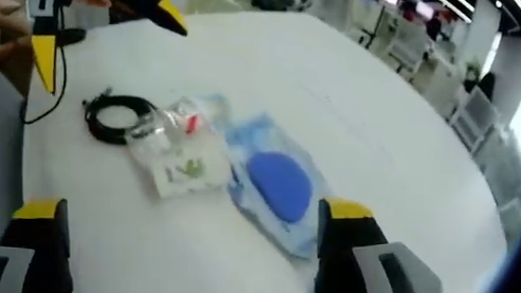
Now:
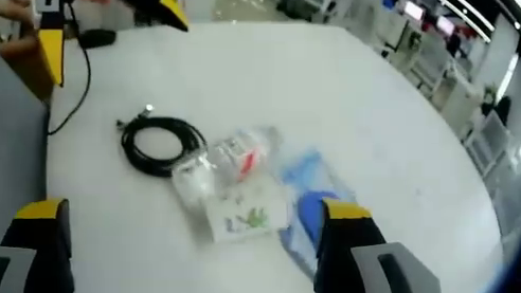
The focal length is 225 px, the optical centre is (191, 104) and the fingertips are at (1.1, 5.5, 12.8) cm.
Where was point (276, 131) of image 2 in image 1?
[225, 100]
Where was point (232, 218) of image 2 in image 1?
[172, 169]
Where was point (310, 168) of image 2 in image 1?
[261, 132]
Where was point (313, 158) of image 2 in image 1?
[264, 123]
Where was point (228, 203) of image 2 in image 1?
[168, 156]
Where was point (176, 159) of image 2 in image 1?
[131, 128]
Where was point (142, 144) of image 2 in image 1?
[103, 118]
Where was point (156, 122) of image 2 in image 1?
[118, 101]
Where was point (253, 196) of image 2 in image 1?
[194, 150]
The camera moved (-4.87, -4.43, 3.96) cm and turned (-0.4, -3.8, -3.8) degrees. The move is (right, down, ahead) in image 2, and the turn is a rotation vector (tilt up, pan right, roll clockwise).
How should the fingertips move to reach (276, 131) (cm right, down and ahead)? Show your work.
Same point in image 1: (225, 100)
Lens distortion: too large to triangulate
Estimated depth: about 31.6 cm
Right of the camera: about 12.7 cm
Down from the camera: about 4.0 cm
Offset = (right, down, depth) - fingertips = (12.7, 4.0, 31.6) - (1.1, 5.5, 12.8) = (11.6, -1.5, 18.8) cm
Between the fingers? no
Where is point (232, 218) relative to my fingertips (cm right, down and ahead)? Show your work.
Same point in image 1: (172, 169)
Lens distortion: too large to triangulate
Estimated depth: about 19.6 cm
Right of the camera: about 4.0 cm
Down from the camera: about 11.1 cm
Offset = (right, down, depth) - fingertips = (4.0, 11.1, 19.6) - (1.1, 5.5, 12.8) = (2.9, 5.6, 6.8) cm
Between the fingers? no
